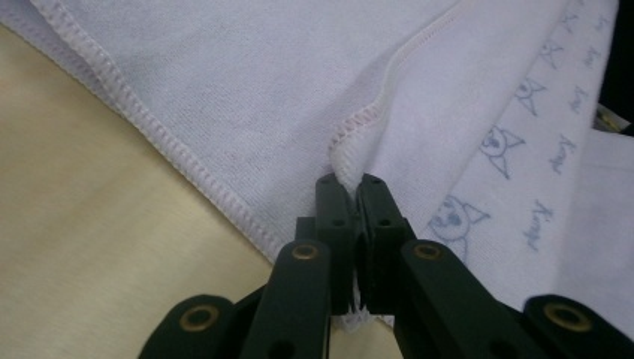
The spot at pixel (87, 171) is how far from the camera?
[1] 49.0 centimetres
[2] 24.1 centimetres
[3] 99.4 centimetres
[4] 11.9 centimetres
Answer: [4]
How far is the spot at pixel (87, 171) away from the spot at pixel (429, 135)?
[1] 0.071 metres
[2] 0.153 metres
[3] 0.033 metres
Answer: [2]
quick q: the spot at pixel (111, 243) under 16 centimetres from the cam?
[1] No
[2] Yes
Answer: [2]
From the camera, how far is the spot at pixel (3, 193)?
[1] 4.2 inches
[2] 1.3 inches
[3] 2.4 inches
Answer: [1]
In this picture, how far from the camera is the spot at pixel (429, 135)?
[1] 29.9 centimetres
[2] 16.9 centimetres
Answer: [2]
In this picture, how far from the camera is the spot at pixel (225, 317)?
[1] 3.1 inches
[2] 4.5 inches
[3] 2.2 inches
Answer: [3]
